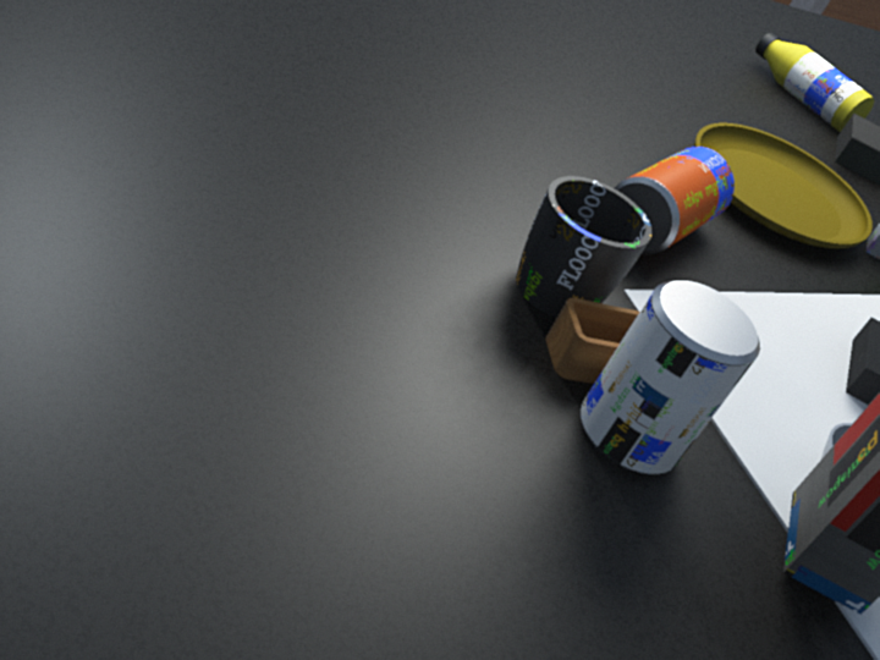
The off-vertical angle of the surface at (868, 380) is 0 degrees.
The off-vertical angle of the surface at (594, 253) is 2 degrees.
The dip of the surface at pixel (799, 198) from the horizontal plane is 0 degrees.
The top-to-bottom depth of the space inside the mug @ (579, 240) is 76mm.
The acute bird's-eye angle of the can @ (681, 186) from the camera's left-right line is 51 degrees.
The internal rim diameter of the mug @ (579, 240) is 72mm.
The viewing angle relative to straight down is 53 degrees.
